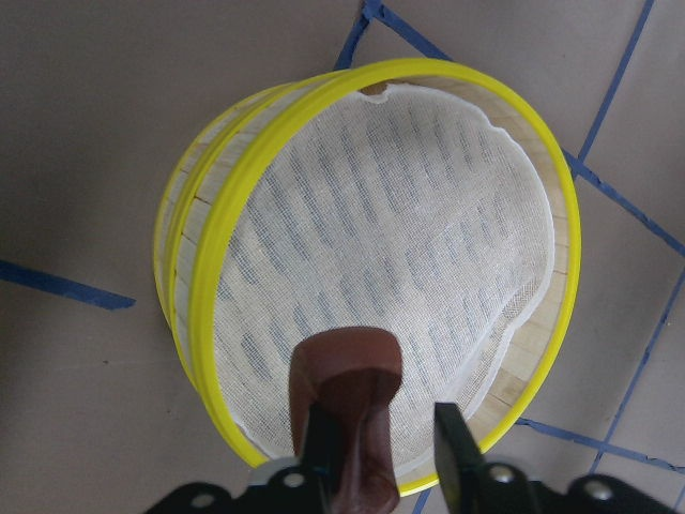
The distance from the camera to the spot at x=80, y=299 is 29 cm.
Judging by eye, the spot at x=657, y=320 is 56 cm from the camera.
The z-distance from the camera to the spot at x=626, y=187 is 48 cm.
The camera is separated from the spot at x=331, y=85 by 20 cm.
Of the pair the spot at x=81, y=220 and the spot at x=564, y=48, the one farther out is the spot at x=564, y=48.
In this image, the depth of the spot at x=178, y=152 is roughly 29 cm.
